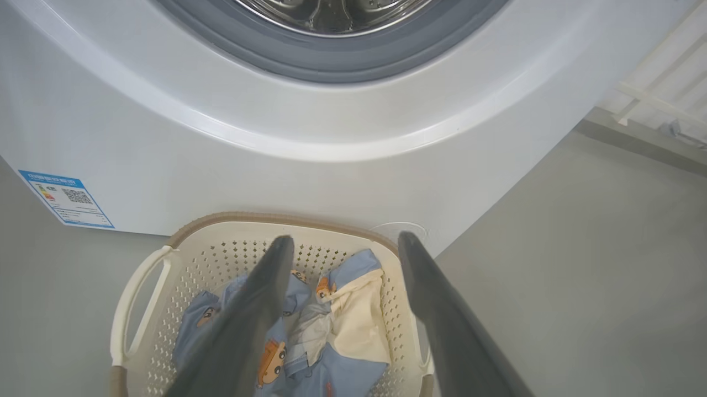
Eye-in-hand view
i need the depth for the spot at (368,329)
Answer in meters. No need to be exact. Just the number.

0.31

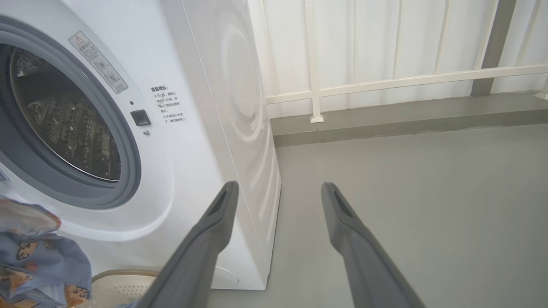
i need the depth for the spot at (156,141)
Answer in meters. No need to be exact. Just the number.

0.30

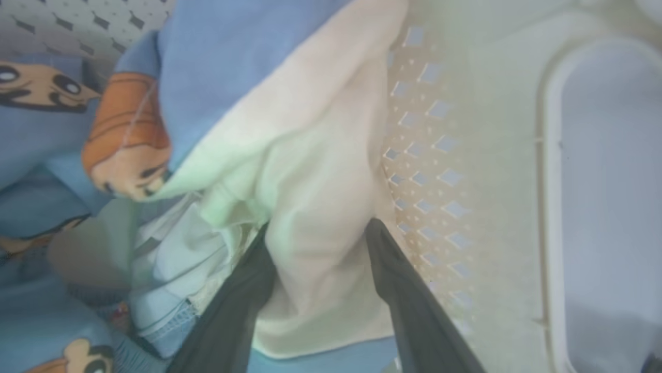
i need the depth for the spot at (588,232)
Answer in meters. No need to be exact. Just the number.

0.35

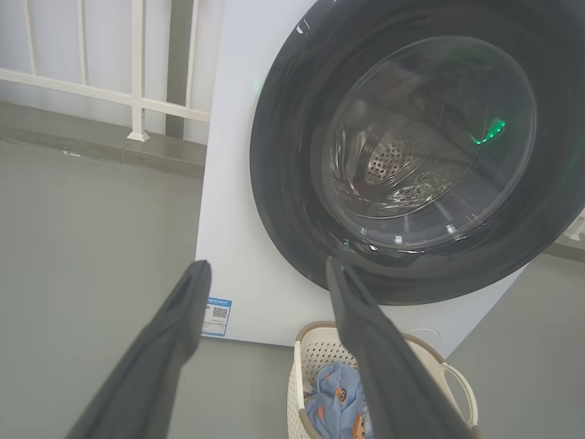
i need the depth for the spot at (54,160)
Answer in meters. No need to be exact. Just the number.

1.00

